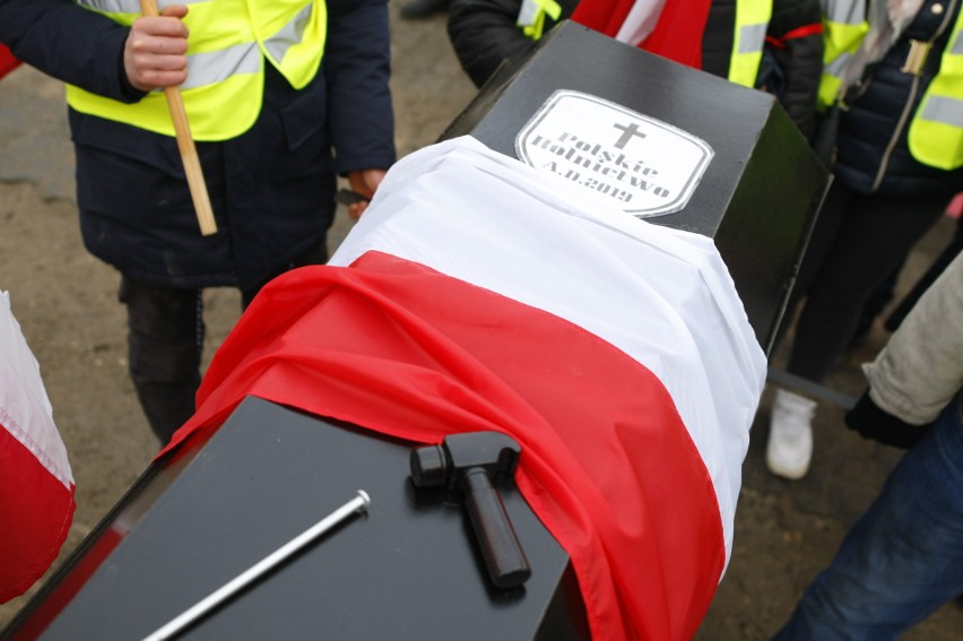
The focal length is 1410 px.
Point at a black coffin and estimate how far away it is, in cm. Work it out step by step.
Position in the image: (700, 106)
Endpoints: (520, 62), (808, 232)
Apparent span = sqrt((808 - 520)^2 + (232 - 62)^2) = 334 px
Real span ≈ 55.0 cm
Distance = focal length * real span / apparent span = 1410 * 55.0 / 334 = 232.2 cm
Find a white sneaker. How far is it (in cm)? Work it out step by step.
Position in the image: (790, 435)
Endpoints: (788, 477), (792, 393)
Apparent span = sqrt((792 - 788)^2 + (477 - 393)^2) = 84 px
Real span ≈ 20.5 cm
Distance = focal length * real span / apparent span = 1410 * 20.5 / 84 = 344.1 cm
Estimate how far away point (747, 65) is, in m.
2.658
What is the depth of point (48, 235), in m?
3.795
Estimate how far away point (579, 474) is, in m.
1.809
